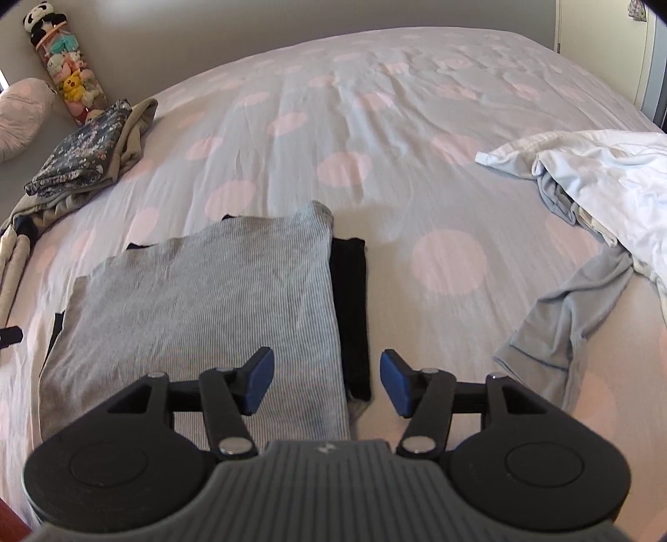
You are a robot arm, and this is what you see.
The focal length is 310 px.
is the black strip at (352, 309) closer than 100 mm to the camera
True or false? false
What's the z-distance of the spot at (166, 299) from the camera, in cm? 30.1 cm
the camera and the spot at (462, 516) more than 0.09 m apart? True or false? false
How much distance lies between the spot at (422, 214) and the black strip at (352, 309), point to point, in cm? 12.7 cm
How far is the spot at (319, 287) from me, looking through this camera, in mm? 250 mm
